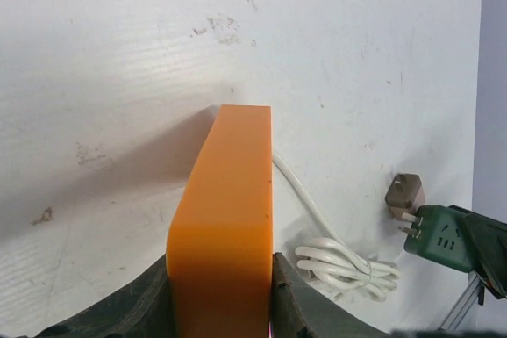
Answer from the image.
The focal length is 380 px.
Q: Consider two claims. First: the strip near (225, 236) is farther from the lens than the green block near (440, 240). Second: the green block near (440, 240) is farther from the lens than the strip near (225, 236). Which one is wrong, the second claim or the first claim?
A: the first claim
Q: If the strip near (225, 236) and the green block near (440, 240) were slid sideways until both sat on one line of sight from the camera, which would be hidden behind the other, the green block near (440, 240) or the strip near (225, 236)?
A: the green block
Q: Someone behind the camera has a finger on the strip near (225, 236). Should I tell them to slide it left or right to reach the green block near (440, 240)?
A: right
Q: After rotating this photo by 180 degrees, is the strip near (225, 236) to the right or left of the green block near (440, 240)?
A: right
